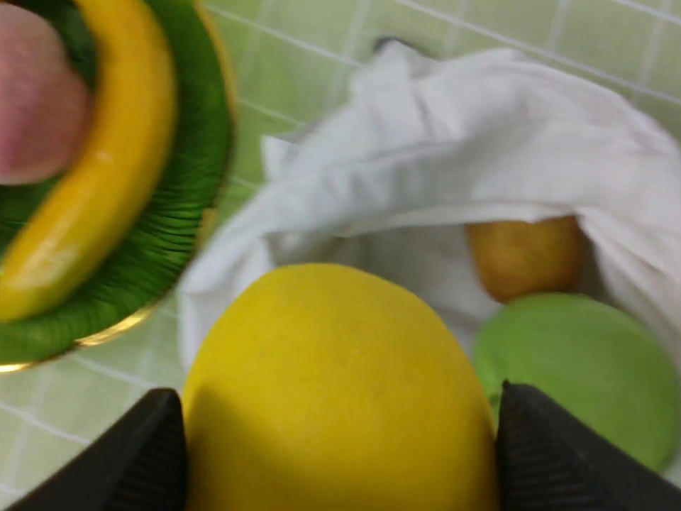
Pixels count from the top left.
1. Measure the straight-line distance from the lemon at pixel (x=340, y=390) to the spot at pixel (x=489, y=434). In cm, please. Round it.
Best guess: 3 cm.
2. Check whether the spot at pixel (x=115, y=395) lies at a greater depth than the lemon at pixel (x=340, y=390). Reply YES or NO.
YES
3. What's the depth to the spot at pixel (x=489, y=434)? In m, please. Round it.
Roughly 0.12 m from the viewpoint.
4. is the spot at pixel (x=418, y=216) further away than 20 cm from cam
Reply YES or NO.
YES
